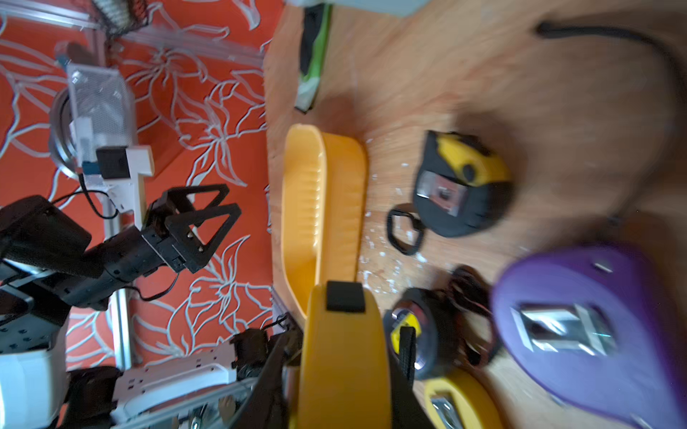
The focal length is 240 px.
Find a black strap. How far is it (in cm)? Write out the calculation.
Pixel: (402, 210)
Edge pixels: (391, 209), (417, 251)
Span in the image = √((417 − 391)² + (251 − 209)²) = 49 px
True span ≈ 4.9 cm
Distance from the camera = focal length × true span ÷ span in the image = 240 × 4.9 ÷ 49 = 24.0 cm
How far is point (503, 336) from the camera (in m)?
0.136
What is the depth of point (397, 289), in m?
0.262
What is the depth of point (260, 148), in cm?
84.5
